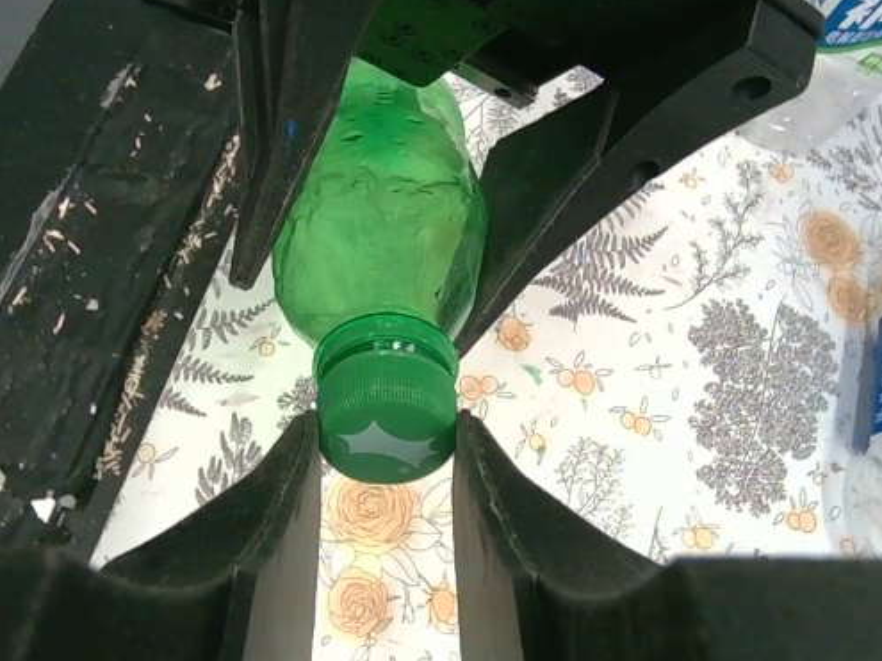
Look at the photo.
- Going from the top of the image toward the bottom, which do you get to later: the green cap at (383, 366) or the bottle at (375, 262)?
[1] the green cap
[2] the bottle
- [1] the green cap
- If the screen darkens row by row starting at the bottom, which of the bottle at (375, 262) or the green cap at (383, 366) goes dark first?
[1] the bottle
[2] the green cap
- [2] the green cap
